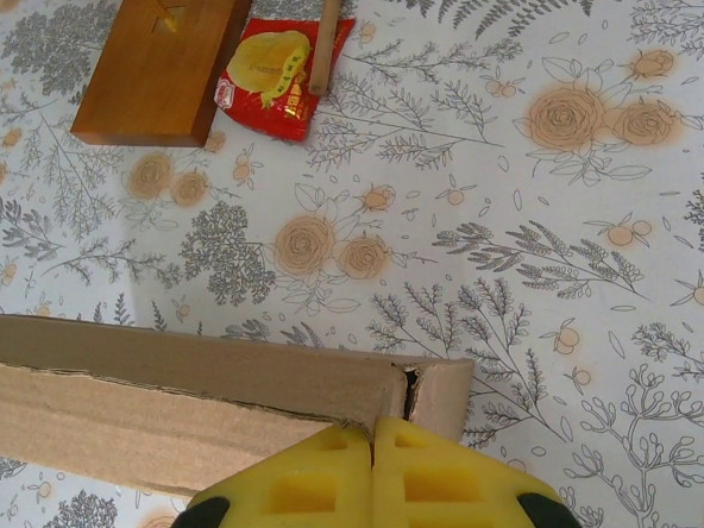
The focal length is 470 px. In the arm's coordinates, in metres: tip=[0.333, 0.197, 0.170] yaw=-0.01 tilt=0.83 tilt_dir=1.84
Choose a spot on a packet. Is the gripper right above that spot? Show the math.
Packet: at (268, 77)
Spot straight below the gripper: (459, 440)
Offset right in the image ≈ -0.105 m
Offset up in the image ≈ 0.234 m
Image right, in the arm's axes = (cos(yaw), sin(yaw)) = (cos(-0.01), sin(-0.01)) = (1.000, -0.010)
Image up, in the arm's axes = (-sin(yaw), cos(yaw)) = (0.010, 1.000)
Move = offset right × image right + offset up × image up = -0.105 × (1.000, -0.010) + 0.234 × (0.010, 1.000) = (-0.103, 0.235) m
Target = tip + move = (0.333, 0.197) + (-0.103, 0.235) = (0.230, 0.432) m
Distance to move = √((-0.103)² + 0.235²) = 0.257 m
Lined up (within 0.02 m)? 0.257 ≥ 0.02, so no
